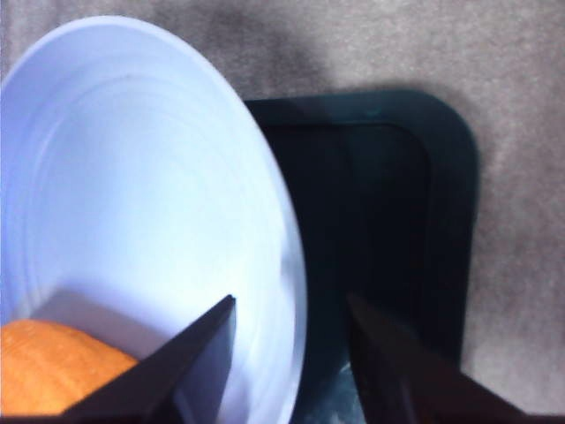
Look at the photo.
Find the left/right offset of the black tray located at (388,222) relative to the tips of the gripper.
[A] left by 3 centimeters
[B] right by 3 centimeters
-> [B]
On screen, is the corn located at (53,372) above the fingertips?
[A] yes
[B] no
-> [B]
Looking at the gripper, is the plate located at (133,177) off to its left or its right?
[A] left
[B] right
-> [A]
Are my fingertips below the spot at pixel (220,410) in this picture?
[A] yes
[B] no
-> [B]
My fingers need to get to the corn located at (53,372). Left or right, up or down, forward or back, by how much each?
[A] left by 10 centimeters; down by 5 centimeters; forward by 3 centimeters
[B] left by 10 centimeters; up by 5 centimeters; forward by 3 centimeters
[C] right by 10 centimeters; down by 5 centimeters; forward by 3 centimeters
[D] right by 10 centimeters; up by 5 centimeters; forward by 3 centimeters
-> [A]
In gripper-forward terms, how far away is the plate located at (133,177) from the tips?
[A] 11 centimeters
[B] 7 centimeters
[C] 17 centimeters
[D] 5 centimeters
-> [B]
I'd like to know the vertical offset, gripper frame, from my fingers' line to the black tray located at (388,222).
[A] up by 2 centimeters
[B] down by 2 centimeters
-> [A]
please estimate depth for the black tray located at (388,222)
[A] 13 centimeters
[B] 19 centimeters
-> [A]
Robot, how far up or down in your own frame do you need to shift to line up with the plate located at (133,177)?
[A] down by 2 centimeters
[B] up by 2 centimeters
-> [B]
